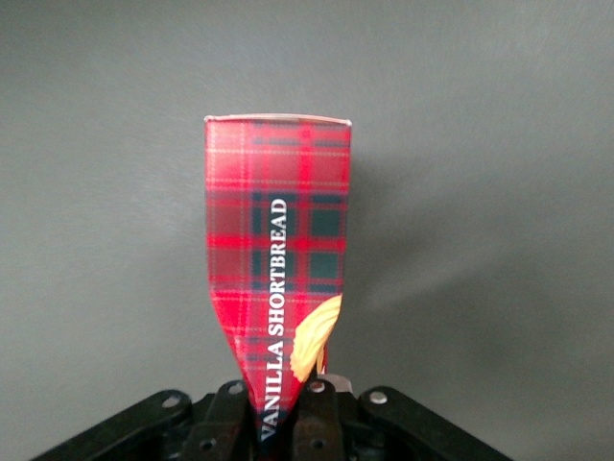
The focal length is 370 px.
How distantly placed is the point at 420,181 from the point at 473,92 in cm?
6.2

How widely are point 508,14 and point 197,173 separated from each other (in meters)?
0.21

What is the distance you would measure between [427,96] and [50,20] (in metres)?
0.24

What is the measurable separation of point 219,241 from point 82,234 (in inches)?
7.48

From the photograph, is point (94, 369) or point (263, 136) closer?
point (263, 136)

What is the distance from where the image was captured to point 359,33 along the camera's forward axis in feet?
0.74

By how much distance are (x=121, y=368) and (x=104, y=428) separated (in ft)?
0.59

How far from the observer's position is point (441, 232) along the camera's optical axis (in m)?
0.24

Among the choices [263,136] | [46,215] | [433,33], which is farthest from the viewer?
[46,215]

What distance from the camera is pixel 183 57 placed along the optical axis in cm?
23.0

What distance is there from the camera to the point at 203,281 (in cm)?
24.7

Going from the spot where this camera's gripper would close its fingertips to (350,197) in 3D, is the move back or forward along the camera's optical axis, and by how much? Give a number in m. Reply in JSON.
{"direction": "forward", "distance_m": 0.073}

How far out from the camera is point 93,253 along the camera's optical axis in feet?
0.81

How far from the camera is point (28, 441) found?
10.44 inches

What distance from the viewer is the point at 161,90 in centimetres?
23.3

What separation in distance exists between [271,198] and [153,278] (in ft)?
0.58

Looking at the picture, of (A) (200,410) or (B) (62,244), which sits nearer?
(A) (200,410)

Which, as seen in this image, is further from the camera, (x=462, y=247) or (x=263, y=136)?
(x=462, y=247)

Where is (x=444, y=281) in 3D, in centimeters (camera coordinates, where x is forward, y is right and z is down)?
(24.0, 8.7, 3.0)

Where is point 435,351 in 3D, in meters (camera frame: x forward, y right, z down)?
(0.246, 0.083, 0.076)

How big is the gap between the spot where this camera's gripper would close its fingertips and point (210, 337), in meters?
0.10

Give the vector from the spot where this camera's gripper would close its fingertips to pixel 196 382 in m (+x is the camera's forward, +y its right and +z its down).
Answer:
(0.092, -0.066, 0.049)

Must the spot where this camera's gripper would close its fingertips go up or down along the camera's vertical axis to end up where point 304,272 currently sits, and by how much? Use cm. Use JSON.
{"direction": "up", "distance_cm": 4.2}

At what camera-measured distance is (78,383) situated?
0.26m

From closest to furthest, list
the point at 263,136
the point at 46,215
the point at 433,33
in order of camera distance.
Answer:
1. the point at 263,136
2. the point at 433,33
3. the point at 46,215

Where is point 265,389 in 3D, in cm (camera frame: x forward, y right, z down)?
(10.9, -1.3, 4.5)

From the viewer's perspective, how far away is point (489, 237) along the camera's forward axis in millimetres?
236
